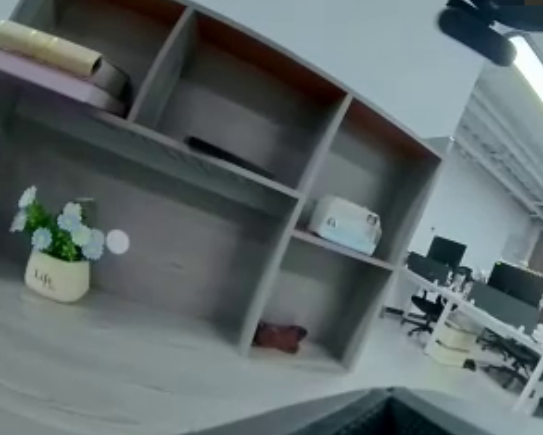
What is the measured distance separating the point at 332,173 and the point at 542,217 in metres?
4.930

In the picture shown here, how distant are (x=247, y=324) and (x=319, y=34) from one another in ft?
2.018

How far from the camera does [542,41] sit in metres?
1.222

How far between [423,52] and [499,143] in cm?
333.4

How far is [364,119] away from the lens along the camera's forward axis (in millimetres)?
552

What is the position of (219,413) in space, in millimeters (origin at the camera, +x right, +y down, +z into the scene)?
(-94, 272, 363)

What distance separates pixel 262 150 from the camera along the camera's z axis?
59.2 centimetres

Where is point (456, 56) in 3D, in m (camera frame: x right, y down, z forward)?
(0.459, -0.472, 0.606)

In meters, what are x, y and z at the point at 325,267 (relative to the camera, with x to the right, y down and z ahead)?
(0.122, 0.118, 0.649)

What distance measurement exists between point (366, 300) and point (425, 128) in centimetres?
46.8

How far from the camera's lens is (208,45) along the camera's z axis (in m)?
0.541

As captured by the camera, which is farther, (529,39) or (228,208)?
(529,39)

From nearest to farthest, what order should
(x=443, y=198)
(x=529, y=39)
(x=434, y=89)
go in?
(x=434, y=89) → (x=529, y=39) → (x=443, y=198)

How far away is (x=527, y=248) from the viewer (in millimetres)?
3493

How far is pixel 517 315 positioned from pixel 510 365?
1.822 meters

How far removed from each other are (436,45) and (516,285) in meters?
2.288

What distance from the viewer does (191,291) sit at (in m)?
0.613

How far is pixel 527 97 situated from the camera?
5.749 ft

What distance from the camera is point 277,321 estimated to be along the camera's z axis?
651mm

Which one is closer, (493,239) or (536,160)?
(536,160)

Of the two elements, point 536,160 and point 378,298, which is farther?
point 536,160

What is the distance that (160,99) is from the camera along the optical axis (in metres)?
0.507

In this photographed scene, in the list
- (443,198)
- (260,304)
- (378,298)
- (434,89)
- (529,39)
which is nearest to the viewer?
(260,304)
